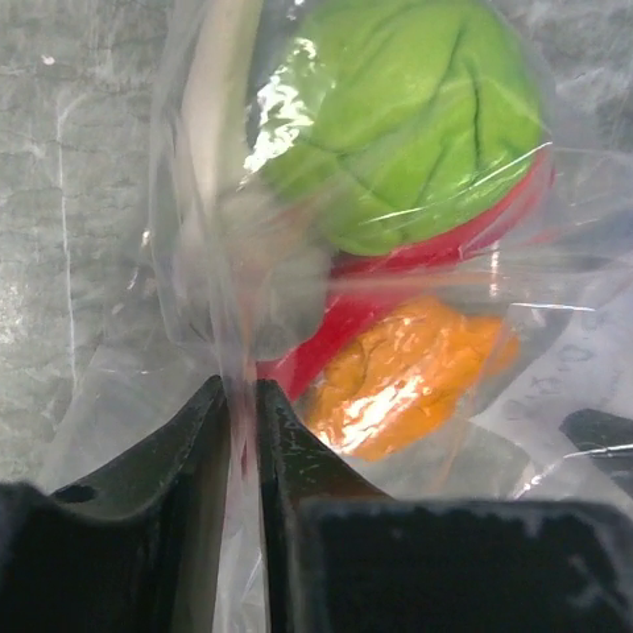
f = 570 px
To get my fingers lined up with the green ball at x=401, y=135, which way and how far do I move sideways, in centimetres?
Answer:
right by 4.0 cm
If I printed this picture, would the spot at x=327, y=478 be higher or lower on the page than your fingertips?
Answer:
lower
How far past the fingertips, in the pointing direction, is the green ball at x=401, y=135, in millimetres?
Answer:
47 mm
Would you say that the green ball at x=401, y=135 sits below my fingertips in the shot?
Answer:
no
